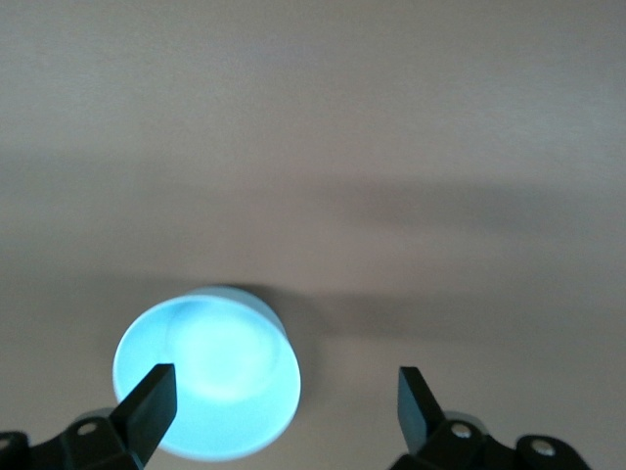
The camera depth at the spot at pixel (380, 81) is 23.9 centimetres.
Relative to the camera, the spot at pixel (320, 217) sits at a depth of 26.0 centimetres.
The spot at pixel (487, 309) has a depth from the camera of 27.8 centimetres.
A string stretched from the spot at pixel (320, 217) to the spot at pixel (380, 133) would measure 6.8 centimetres.
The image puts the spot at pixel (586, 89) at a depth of 24.2 centimetres.
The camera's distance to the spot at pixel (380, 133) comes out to 24.7 centimetres.
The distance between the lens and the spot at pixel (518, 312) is 27.9 centimetres.
